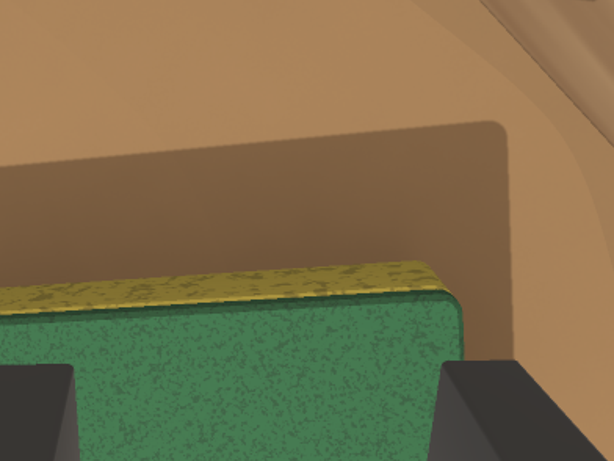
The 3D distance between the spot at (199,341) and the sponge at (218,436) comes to 19 millimeters.
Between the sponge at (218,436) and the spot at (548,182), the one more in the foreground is the sponge at (218,436).
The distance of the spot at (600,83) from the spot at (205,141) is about 82 millimeters.
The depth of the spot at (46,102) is 168 millimeters.
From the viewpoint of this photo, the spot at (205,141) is 170 millimeters away.
